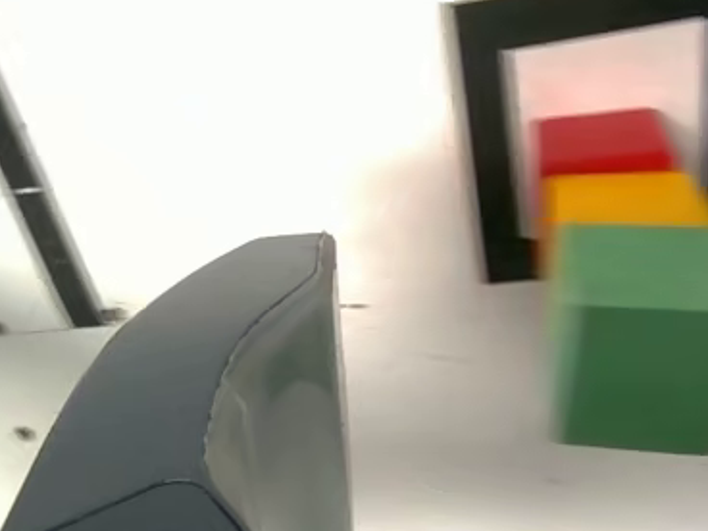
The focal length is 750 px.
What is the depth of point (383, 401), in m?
0.339
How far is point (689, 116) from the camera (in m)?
0.250
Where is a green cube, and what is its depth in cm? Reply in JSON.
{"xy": [658, 304], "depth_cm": 14.7}
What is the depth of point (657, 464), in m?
0.331
